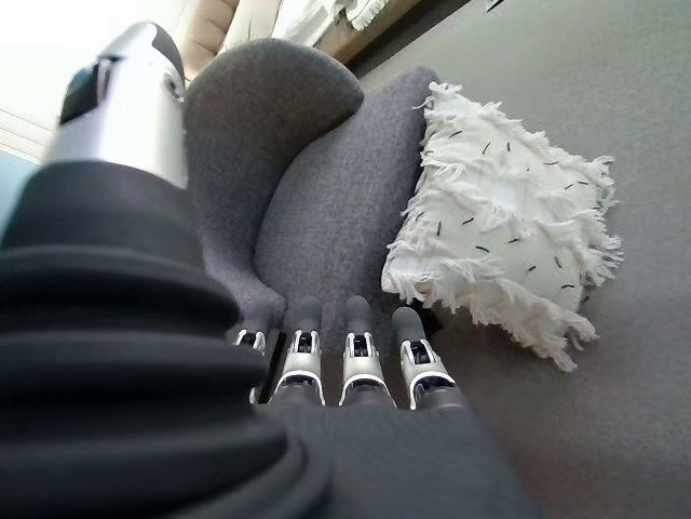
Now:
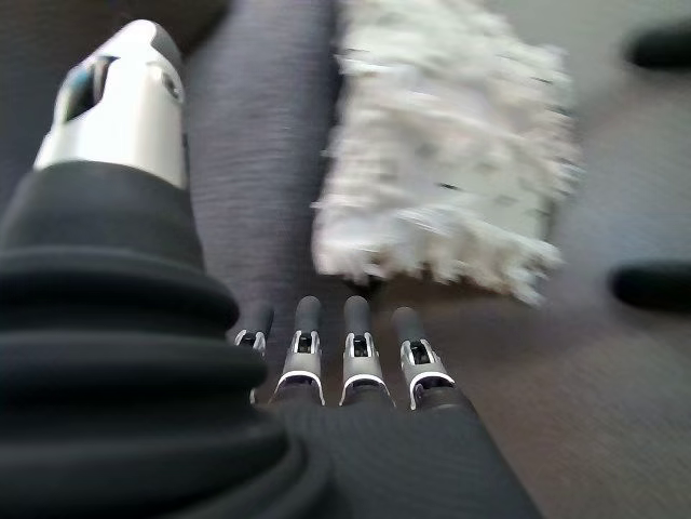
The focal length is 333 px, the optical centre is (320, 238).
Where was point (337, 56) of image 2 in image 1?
[421, 153]
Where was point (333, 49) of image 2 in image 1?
[420, 148]
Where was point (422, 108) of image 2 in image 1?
[470, 193]
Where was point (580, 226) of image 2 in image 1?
[619, 310]
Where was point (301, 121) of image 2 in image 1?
[387, 190]
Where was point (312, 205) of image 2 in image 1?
[388, 246]
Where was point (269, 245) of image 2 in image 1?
[348, 267]
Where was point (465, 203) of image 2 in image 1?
[496, 263]
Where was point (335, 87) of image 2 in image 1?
[418, 172]
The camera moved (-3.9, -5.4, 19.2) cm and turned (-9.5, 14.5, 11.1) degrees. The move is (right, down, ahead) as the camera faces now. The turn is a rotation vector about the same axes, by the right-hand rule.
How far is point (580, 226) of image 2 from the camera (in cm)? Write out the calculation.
In image 1: (619, 310)
Lens distortion: too large to triangulate
Estimated depth ~ 53.6 cm
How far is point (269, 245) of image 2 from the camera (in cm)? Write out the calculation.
In image 1: (348, 267)
Lens distortion: small
Corrected for the turn = (348, 267) rotated by (9.5, -14.5, -11.1) degrees = (263, 214)
Disparity in y = 214 - 245 = -31 px
Pixels from centre = 214 - 238 = -24 px
Depth = (focal length * move down - pixels from centre * move ahead) / disparity = (333 * (-5.4) - (-24) * 19.2) / (-31) = (-1798.2 - (-460.8)) / (-31) = -1337.4 / (-31) = 43.1 cm
